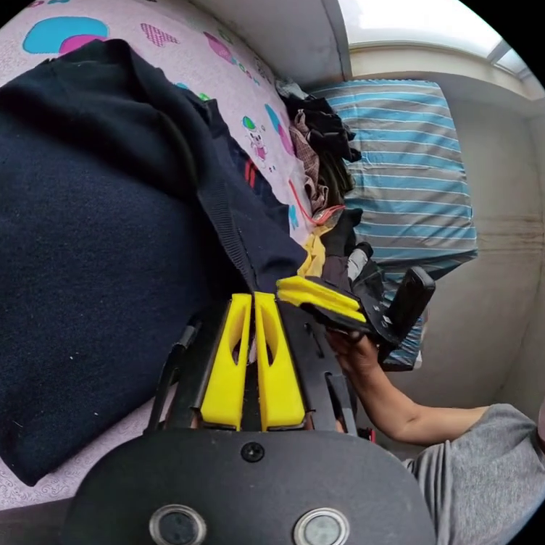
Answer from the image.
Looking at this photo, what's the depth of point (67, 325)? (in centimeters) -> About 10.4cm.
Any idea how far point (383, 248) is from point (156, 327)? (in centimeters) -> About 162.4cm.
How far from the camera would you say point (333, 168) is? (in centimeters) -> Point (333, 168) sits about 101.7cm away.
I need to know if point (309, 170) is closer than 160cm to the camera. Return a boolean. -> True
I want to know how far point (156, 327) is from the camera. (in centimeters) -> It's about 18.1cm away.
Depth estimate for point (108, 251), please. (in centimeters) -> About 14.9cm from the camera.
